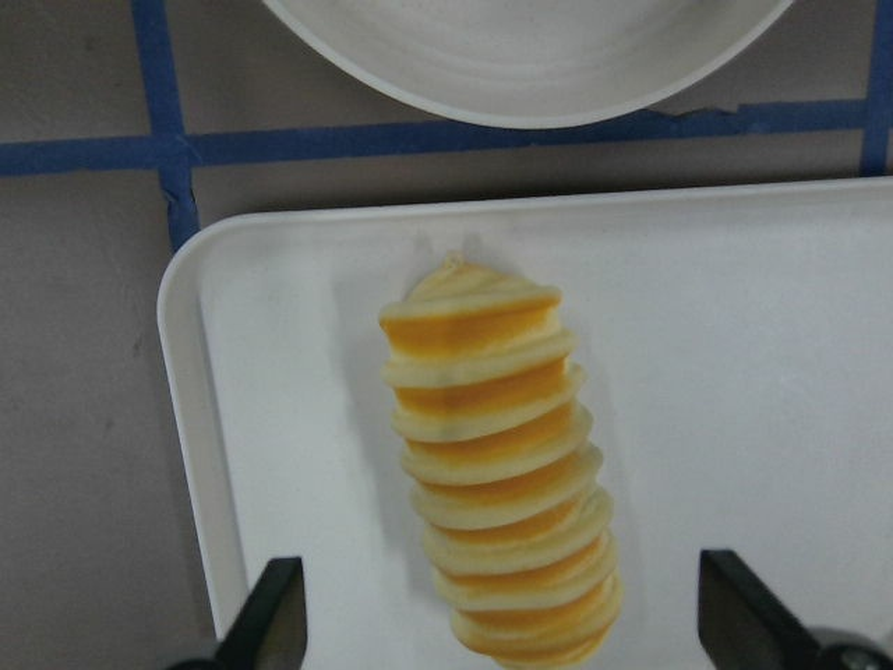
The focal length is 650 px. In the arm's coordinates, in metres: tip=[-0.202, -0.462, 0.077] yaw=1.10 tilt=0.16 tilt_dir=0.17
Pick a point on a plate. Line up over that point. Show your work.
Plate: pixel (509, 63)
Spot straight below the gripper: (474, 488)
Offset right in the image ≈ 0.017 m
Offset up in the image ≈ 0.128 m
Image right, in the arm's axes = (cos(yaw), sin(yaw)) = (cos(1.10), sin(1.10)) = (0.454, 0.891)
Image up, in the arm's axes = (-sin(yaw), cos(yaw)) = (-0.891, 0.454)
Move = offset right × image right + offset up × image up = 0.017 × (0.454, 0.891) + 0.128 × (-0.891, 0.454) = (-0.106, 0.073) m
Target = tip + move = (-0.202, -0.462) + (-0.106, 0.073) = (-0.308, -0.389) m
Distance to move = √((-0.106)² + 0.073²) = 0.129 m
Lined up already (within 0.02 m)? 0.129 ≥ 0.02, so no
